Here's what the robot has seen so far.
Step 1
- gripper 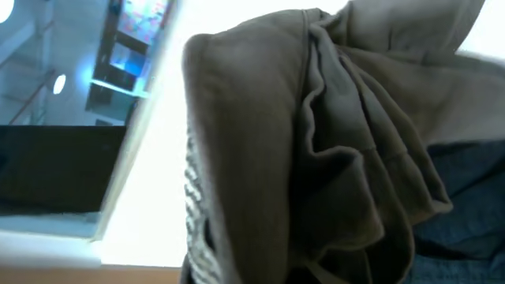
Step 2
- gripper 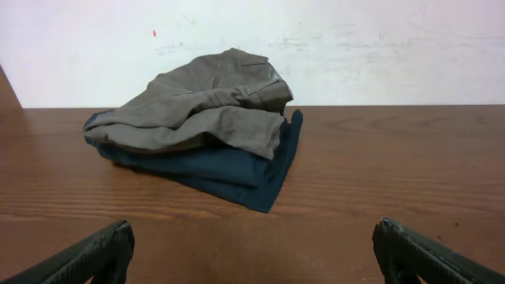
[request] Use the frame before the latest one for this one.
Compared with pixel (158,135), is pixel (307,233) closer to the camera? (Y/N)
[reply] Y
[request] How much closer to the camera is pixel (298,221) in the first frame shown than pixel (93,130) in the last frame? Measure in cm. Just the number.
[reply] 21.5
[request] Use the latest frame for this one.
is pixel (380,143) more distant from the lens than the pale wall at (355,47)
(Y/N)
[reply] N
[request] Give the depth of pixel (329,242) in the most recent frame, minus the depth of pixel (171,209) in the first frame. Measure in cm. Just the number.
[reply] -10.3
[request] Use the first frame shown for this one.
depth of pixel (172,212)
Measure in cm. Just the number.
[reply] 39.9
